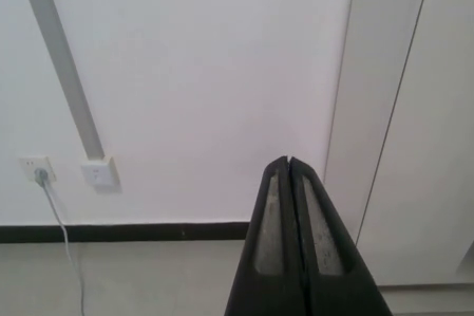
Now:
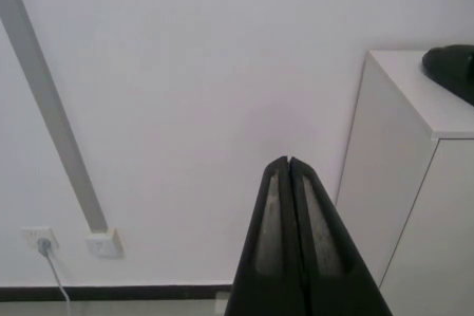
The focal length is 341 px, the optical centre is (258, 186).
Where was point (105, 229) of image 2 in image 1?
[101, 157]
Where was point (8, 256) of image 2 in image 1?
[7, 190]
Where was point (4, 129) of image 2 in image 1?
[2, 39]
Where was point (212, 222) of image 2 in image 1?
[209, 148]
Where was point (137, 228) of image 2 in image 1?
[134, 155]
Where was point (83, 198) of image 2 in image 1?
[81, 117]
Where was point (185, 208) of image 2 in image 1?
[181, 131]
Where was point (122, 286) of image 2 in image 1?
[120, 225]
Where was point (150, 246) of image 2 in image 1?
[147, 177]
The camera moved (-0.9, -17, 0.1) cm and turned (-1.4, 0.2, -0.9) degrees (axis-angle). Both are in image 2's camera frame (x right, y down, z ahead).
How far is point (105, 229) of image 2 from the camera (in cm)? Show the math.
In image 1: (101, 157)
Lens distortion: small
Corrected for the turn = (101, 157) rotated by (1.4, -0.2, 0.9) degrees = (100, 146)
Parallax in y = 146 − 229 = -83 px
Pixels from centre = 146 − 186 = -40 px
Depth = (focal length × move down − pixels from centre × move ahead) / parallax = (341 × (-17) − (-40) × 0.1) / (-83) = (-5797 − (-4)) / (-83) = -5793 / (-83) = 69.8 cm
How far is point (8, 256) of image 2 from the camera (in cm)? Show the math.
In image 1: (7, 190)
Lens distortion: small
Corrected for the turn = (7, 190) rotated by (1.4, -0.2, 0.9) degrees = (5, 178)
Parallax in y = 178 − 256 = -78 px
Pixels from centre = 178 − 186 = -8 px
Depth = (focal length × move down − pixels from centre × move ahead) / parallax = (341 × (-17) − (-8) × 0.1) / (-78) = (-5797 − (-0.8)) / (-78) = -5796.2 / (-78) = 74.3 cm
